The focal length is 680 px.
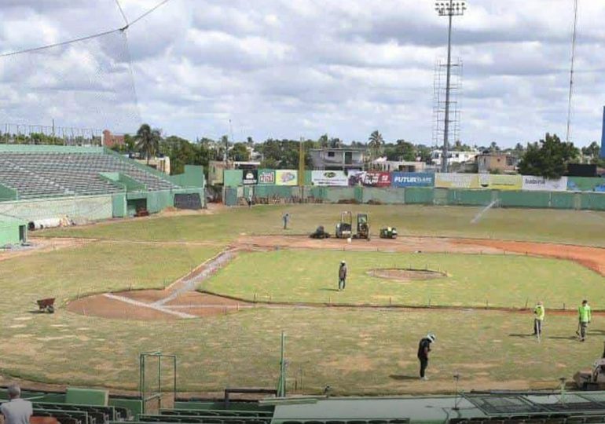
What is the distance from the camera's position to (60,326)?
27.8 meters

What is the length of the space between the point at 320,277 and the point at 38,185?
136 ft

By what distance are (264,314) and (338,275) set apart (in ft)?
37.0

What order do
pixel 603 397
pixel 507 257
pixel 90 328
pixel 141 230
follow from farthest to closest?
pixel 141 230 → pixel 507 257 → pixel 90 328 → pixel 603 397

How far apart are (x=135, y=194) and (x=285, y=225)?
68.0 feet

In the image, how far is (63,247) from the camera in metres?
51.4

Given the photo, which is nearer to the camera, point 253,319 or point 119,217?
point 253,319

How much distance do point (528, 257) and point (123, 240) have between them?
32.2 metres

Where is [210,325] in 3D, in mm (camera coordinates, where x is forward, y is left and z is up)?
(28391, 3807, -4722)

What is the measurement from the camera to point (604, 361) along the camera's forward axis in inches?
752

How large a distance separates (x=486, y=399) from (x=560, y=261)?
38.6 meters

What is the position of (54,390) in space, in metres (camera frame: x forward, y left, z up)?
(19.50, 7.08, -5.11)

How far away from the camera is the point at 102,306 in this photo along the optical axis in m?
32.1

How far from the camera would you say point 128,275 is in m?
40.1

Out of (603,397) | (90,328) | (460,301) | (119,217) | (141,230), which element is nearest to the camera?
(603,397)

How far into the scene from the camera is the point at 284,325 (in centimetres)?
2827

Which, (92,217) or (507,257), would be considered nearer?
(507,257)

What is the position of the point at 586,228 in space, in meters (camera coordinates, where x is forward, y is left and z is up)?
(72.38, -30.12, -1.71)

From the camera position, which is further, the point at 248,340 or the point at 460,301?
the point at 460,301

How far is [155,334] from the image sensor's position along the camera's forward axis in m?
26.8

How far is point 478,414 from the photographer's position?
12.2 metres

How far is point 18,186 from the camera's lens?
2633 inches

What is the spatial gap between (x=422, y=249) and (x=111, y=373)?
119 ft
